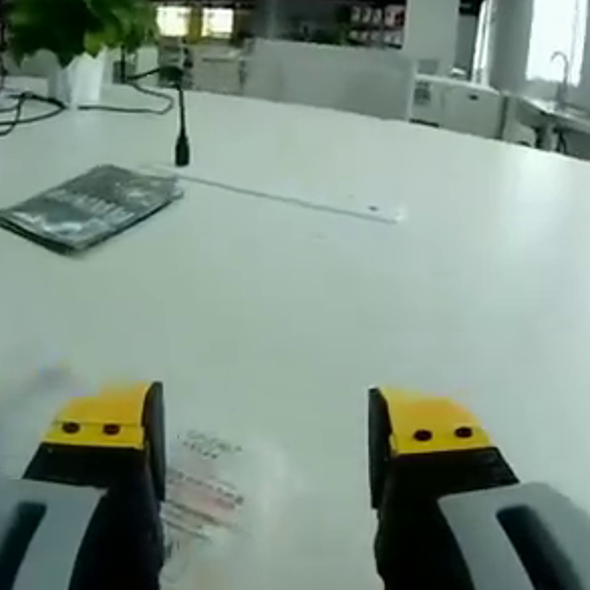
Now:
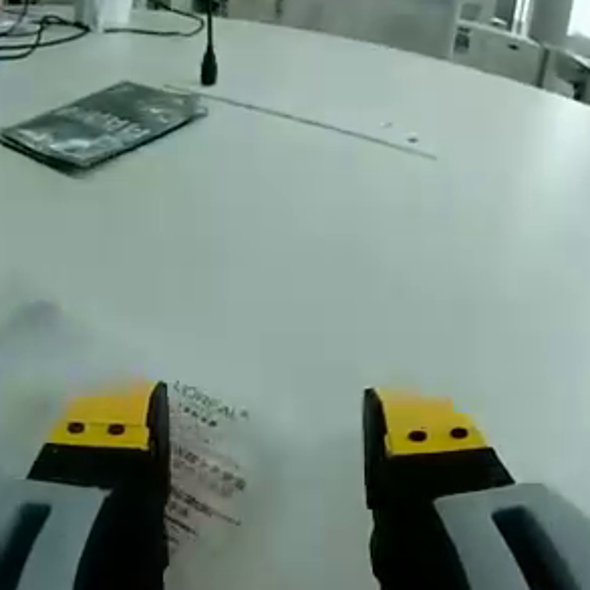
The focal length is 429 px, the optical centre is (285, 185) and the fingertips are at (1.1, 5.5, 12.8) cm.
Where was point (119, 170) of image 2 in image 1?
[111, 250]
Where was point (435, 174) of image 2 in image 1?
[408, 238]
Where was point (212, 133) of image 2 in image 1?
[191, 213]
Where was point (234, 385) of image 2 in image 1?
[233, 426]
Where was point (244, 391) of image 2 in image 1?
[242, 431]
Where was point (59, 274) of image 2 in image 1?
[69, 344]
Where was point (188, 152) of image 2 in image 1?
[171, 231]
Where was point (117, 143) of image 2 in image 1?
[106, 226]
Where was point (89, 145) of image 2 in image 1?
[81, 228]
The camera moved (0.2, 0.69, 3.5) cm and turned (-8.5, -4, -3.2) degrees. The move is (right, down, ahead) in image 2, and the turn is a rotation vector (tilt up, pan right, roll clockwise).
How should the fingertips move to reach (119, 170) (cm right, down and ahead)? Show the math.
In image 1: (111, 250)
Lens distortion: too large to triangulate
Depth by eye ~ 27.2 cm
Right of the camera ~ -11.1 cm
Down from the camera ~ -1.0 cm
Offset = (right, down, depth) - fingertips = (-11.1, -1.0, 27.2) - (1.1, 5.5, 12.8) = (-12.2, -6.5, 14.4) cm
Would closing now pinch that exact spot? no
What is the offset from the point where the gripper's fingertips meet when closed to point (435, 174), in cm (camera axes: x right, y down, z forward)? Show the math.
In image 1: (408, 238)
Lens distortion: small
With the camera's turn undone = (408, 238) rotated by (8.5, 4, 3.2) degrees = (439, 182)
Disparity in y = 182 - 174 = 8 px, too small to triangulate
Depth by eye ~ 32.0 cm
Right of the camera ~ 11.8 cm
Down from the camera ~ -0.9 cm
Offset = (right, down, depth) - fingertips = (11.8, -0.9, 32.0) - (1.1, 5.5, 12.8) = (10.7, -6.4, 19.2) cm
Would closing now pinch that exact spot? no
